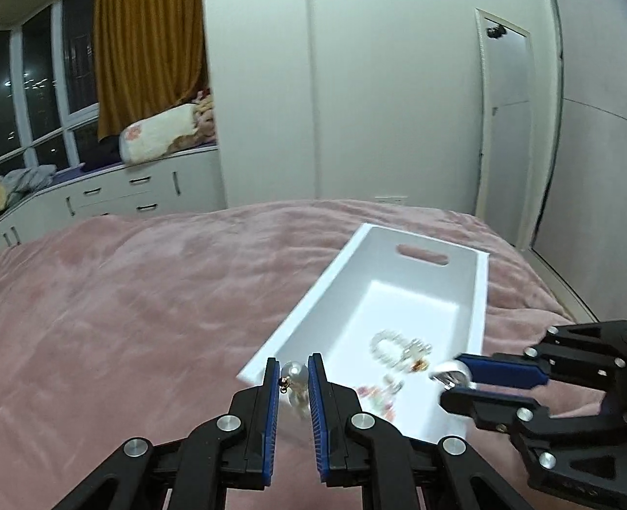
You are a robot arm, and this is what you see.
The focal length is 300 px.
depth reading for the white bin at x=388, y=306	17 inches.
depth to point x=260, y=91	40 inches.
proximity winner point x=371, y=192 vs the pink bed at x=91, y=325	The pink bed at x=91, y=325.
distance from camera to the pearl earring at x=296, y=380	4 inches.
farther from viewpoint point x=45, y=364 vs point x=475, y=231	Point x=475, y=231.
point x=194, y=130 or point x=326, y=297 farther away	Point x=194, y=130.
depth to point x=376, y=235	17 inches.
